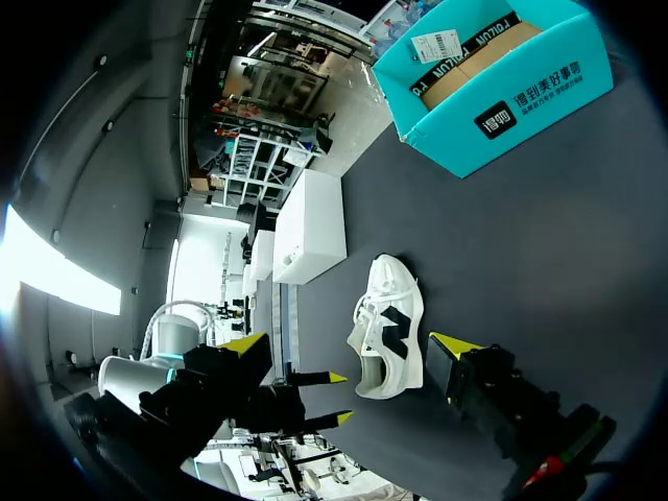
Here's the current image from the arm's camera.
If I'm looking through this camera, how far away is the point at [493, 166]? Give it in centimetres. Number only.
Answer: 28.6
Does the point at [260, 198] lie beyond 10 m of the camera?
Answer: No.
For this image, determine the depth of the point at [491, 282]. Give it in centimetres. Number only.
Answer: 28.3
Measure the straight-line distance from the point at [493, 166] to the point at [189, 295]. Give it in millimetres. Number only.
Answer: 4975
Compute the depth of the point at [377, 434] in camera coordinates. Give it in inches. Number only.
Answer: 16.7
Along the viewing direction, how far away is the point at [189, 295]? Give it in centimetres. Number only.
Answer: 361.6
